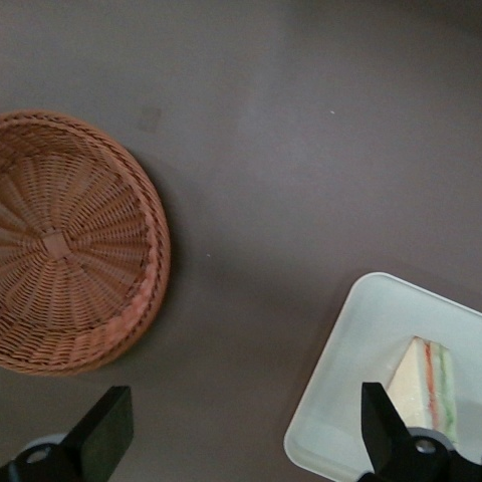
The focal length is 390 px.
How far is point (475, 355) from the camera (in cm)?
46.6
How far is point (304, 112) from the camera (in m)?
0.451
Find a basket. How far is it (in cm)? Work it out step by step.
Position in the image: (59, 236)
Opposite edges: (59, 113), (59, 375)
Apparent size = 375 - 113 = 262 px
Physical size ≈ 28.7 cm
Depth = focal length * physical size / apparent size = 390 * 28.7 / 262 = 42.7 cm
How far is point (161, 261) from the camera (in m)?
0.418
